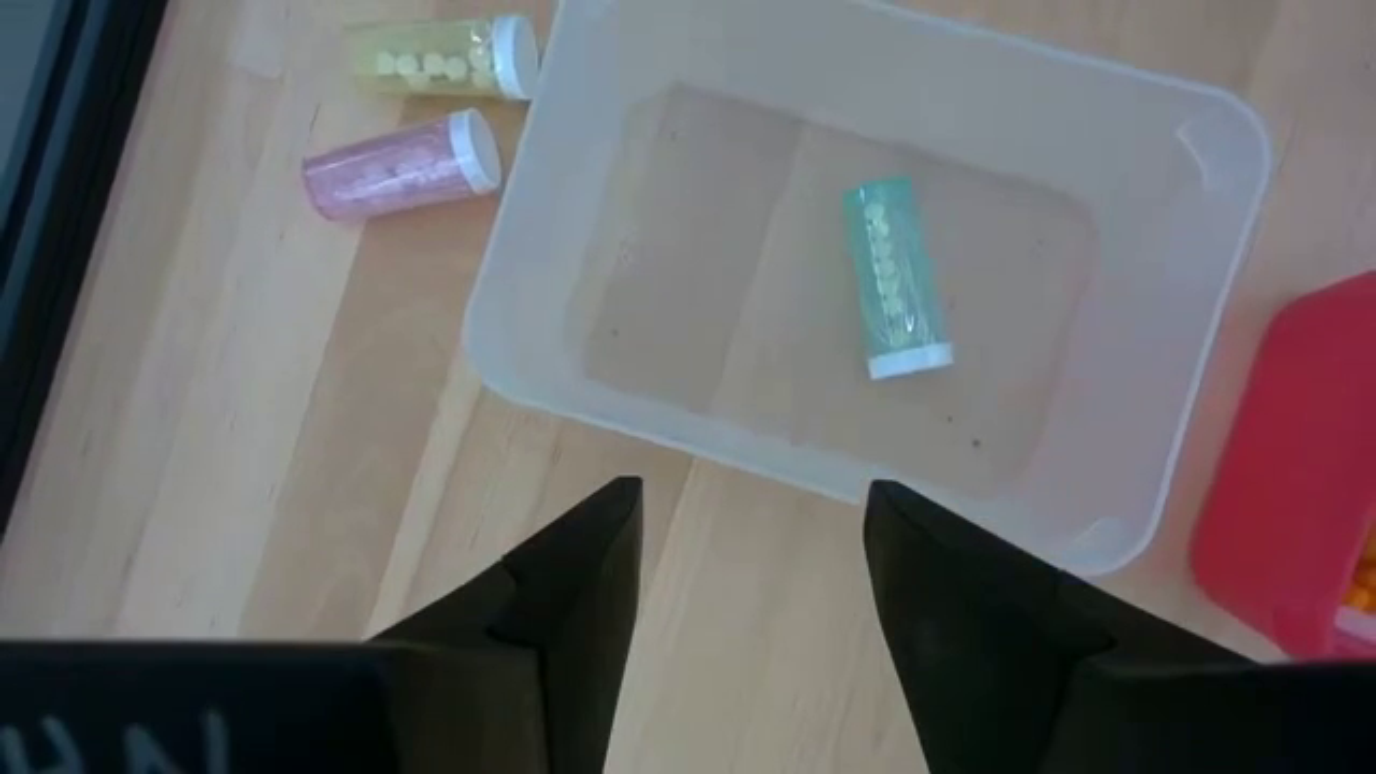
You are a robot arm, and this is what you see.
From the viewpoint of this photo, the white cap @ x=469, y=132 is 232 mm away.
The width across the pink vial @ x=426, y=164 works out to 25 mm.
Tip to tip, the green vial @ x=899, y=299 measures about 65 mm.
The longest visible dimension of the pink vial @ x=426, y=164 is 66 mm.
The breadth of the green vial @ x=899, y=299 is about 23 mm.
